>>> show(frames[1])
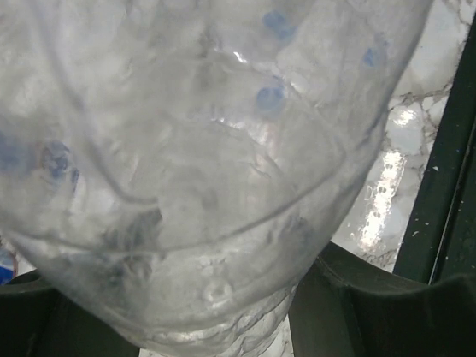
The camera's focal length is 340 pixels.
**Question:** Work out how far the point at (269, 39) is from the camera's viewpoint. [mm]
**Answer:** It's 242 mm away.

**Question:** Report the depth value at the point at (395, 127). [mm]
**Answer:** 345 mm.

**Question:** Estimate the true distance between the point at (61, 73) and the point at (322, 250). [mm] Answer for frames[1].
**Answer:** Estimated: 236 mm.

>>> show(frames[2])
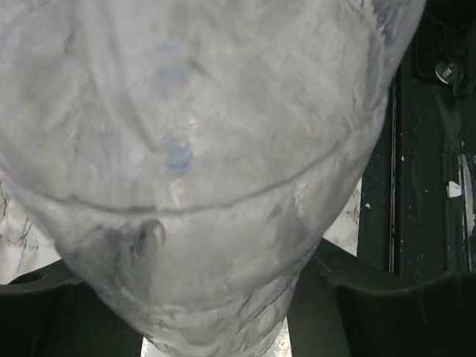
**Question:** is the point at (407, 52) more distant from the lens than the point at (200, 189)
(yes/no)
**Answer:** yes

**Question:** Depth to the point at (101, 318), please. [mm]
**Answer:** 85 mm.

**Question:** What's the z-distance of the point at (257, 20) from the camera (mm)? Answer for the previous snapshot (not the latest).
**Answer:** Somewhere near 246 mm.

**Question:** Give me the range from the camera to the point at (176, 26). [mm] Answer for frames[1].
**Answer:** Around 247 mm.

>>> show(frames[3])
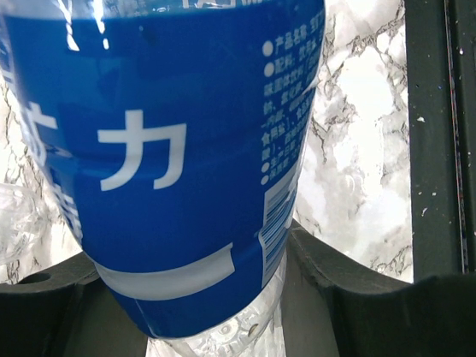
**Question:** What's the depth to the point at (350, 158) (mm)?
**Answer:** 250 mm, roughly.

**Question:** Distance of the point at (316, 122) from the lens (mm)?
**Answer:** Estimated at 259 mm.

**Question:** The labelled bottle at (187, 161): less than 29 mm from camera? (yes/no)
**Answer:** no

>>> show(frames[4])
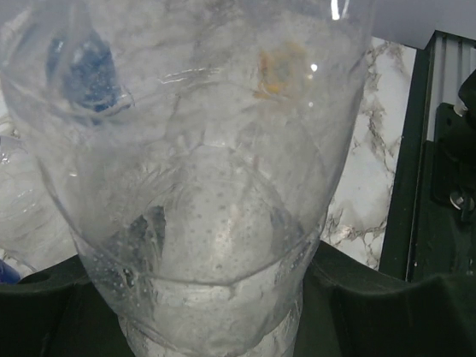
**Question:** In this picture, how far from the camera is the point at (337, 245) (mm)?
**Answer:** The camera is 390 mm from the point at (337, 245).

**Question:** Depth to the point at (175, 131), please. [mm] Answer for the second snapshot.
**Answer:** The depth is 330 mm.

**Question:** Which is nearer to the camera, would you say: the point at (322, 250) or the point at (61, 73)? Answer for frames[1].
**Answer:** The nearer one is the point at (322, 250).

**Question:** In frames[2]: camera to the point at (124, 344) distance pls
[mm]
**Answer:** I'd estimate 102 mm.

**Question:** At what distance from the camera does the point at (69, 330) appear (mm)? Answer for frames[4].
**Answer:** It's 64 mm away.

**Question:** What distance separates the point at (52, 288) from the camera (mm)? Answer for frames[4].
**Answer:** 66 mm, roughly.

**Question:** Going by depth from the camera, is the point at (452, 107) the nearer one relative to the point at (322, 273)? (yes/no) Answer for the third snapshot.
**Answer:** no

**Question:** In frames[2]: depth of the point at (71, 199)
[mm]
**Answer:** Estimated at 295 mm.

